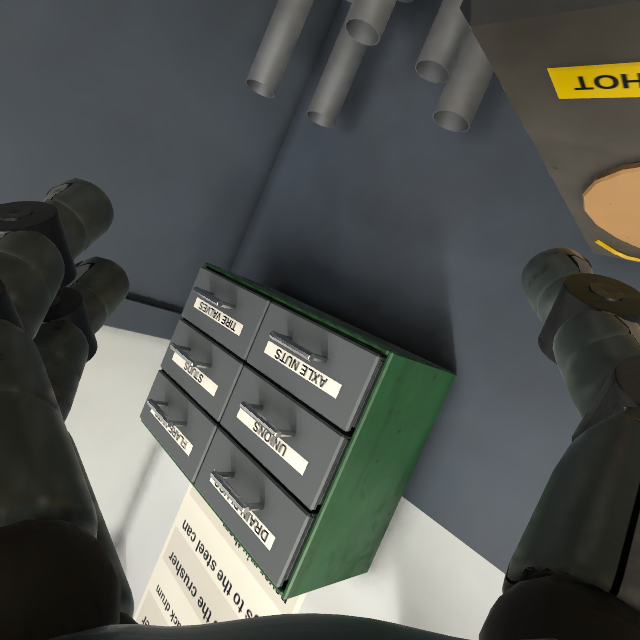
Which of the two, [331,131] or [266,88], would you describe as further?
[331,131]

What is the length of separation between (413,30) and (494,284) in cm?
62.7

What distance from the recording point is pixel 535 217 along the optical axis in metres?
0.68

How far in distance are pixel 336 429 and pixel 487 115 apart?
0.61 meters

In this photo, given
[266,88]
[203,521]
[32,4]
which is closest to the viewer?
[32,4]

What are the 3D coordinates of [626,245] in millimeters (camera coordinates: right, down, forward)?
(241, -58, 344)

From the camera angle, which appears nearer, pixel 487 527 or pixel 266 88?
pixel 487 527

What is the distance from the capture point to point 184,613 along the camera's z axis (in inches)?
38.71

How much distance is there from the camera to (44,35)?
30.37 inches

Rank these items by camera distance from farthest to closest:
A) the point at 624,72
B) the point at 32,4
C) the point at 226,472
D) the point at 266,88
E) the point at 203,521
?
the point at 203,521 → the point at 266,88 → the point at 32,4 → the point at 226,472 → the point at 624,72

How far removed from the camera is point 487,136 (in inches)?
30.40

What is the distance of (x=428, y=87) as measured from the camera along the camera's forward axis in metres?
0.89

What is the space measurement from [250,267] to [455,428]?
26.11 inches

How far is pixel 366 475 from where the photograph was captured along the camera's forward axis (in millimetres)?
615

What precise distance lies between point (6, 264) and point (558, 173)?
11.79 inches

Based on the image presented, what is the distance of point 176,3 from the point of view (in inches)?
35.09

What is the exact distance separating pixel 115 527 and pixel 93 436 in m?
0.31

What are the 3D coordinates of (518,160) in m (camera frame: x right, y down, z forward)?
(0.328, -0.264, 0.724)

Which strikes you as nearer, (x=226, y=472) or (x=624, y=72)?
(x=624, y=72)

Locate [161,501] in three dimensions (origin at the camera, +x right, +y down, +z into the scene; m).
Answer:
(-0.412, 0.471, 1.138)

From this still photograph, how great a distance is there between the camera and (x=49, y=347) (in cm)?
9.6

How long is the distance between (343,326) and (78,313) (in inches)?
22.19

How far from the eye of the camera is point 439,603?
0.64 m
